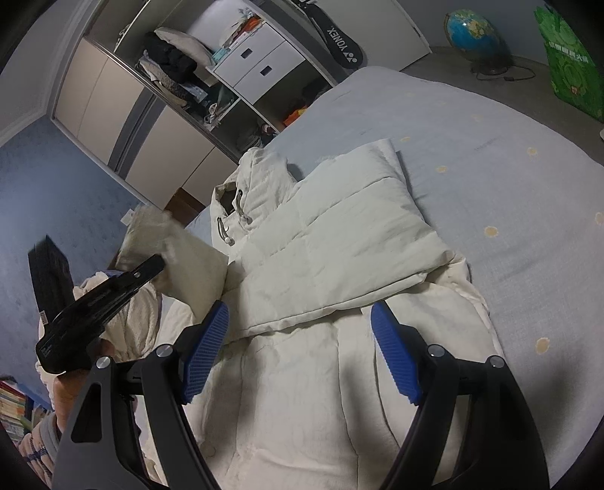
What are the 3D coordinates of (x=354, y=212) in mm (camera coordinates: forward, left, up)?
(211, -50, 30)

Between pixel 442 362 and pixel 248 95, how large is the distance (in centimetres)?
163.5

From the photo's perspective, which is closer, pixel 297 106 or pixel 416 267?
pixel 416 267

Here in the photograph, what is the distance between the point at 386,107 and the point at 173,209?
1254 millimetres

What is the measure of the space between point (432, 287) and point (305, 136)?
62.5cm

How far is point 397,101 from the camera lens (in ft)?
1.275

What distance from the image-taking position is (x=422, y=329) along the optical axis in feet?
0.425

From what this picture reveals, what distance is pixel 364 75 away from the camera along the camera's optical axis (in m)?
0.637

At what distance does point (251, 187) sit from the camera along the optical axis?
1.370ft

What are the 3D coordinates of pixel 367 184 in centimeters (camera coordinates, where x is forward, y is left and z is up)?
(22.0, -6.6, 6.0)

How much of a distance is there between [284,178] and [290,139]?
41.3cm

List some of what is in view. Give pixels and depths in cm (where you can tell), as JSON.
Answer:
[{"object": "globe", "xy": [472, 26]}, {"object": "cream puffer jacket", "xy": [339, 234], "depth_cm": 21.1}, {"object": "green bag", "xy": [570, 64]}, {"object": "lifted sleeve", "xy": [188, 259]}, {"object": "grey-blue bed", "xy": [490, 151], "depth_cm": 18.2}]

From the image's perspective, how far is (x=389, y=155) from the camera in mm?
265

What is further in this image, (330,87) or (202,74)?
(330,87)

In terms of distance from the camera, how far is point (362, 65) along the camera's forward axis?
1400 millimetres

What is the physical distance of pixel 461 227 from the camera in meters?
0.177

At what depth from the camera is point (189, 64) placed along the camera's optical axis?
39.98 inches

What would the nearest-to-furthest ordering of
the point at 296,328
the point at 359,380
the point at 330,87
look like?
the point at 359,380 → the point at 296,328 → the point at 330,87
